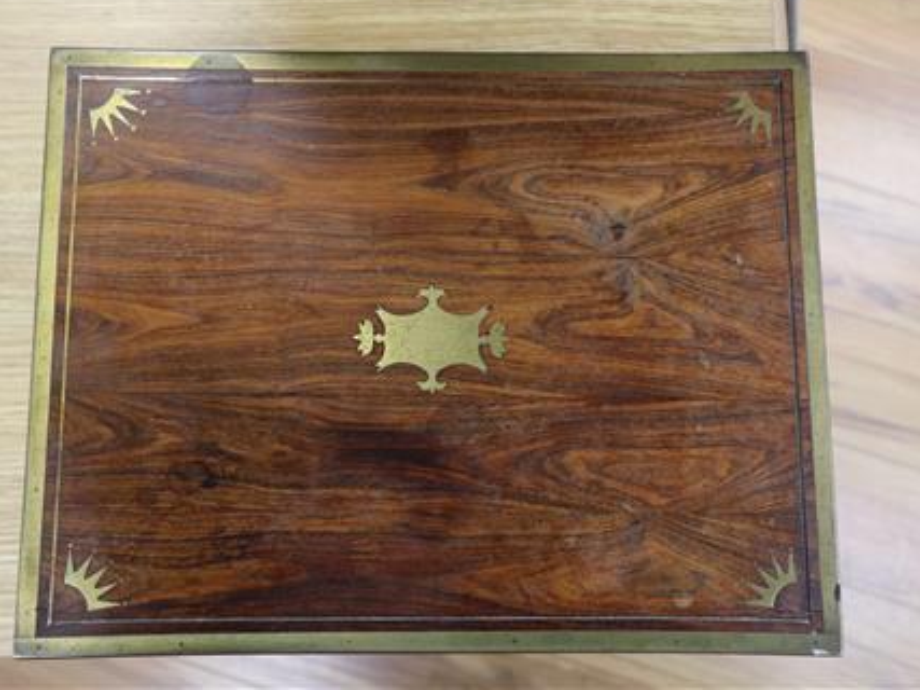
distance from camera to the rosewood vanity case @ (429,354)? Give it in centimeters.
67.2 centimeters

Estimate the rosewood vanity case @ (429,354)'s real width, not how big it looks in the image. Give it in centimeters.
33.5 centimeters

